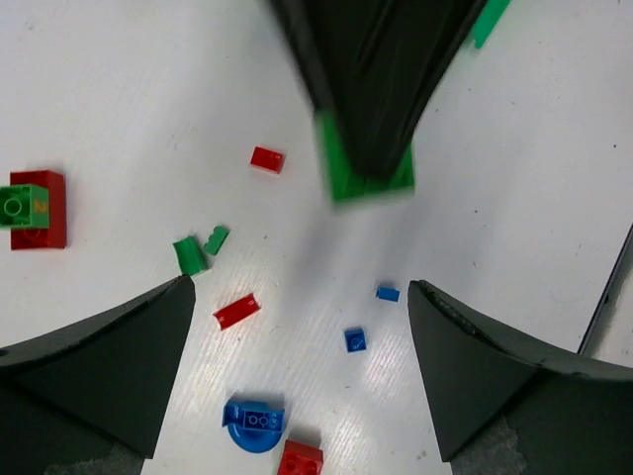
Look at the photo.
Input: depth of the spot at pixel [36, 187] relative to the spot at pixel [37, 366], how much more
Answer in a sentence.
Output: The depth gap between the spot at pixel [37, 366] and the farther spot at pixel [36, 187] is 22.4 centimeters.
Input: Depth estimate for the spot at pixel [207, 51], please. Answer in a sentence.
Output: In camera coordinates, the spot at pixel [207, 51] has a depth of 33.8 centimeters.
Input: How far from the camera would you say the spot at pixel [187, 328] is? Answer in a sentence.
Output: The spot at pixel [187, 328] lies at roughly 14.3 centimeters from the camera.
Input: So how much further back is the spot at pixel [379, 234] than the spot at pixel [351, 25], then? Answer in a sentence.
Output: From the viewpoint, the spot at pixel [379, 234] is farther than the spot at pixel [351, 25] by approximately 22.4 centimeters.
